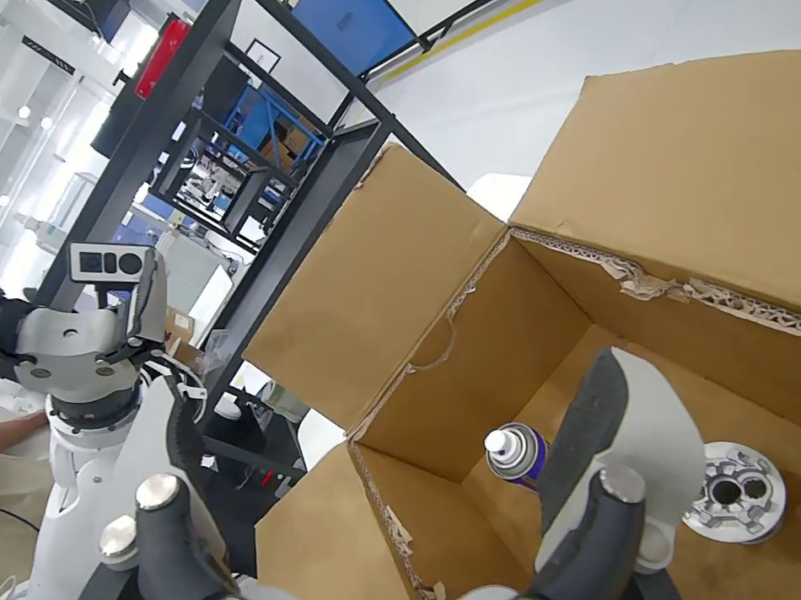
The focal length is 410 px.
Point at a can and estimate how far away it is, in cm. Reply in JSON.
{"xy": [514, 452], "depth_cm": 29.9}
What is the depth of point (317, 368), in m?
0.365
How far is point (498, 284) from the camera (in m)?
0.351
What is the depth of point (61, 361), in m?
0.271
